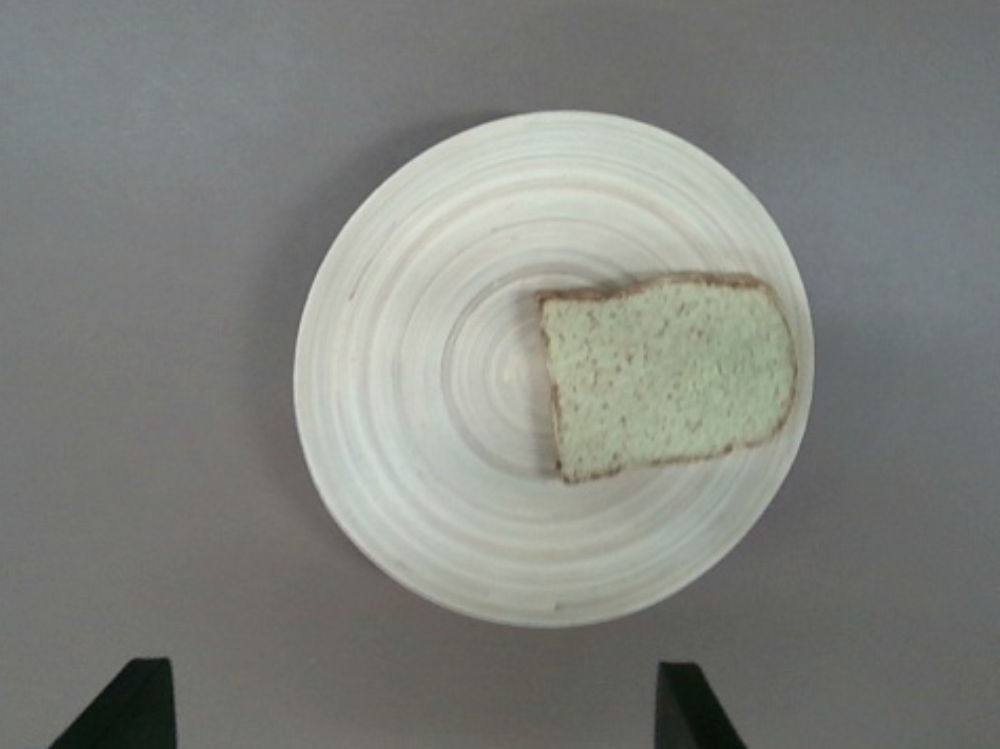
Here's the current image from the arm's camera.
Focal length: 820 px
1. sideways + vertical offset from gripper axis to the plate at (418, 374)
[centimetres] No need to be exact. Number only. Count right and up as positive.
-2, 5
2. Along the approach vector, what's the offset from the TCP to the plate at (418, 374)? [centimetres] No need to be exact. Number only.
33
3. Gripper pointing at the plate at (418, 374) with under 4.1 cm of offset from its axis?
no
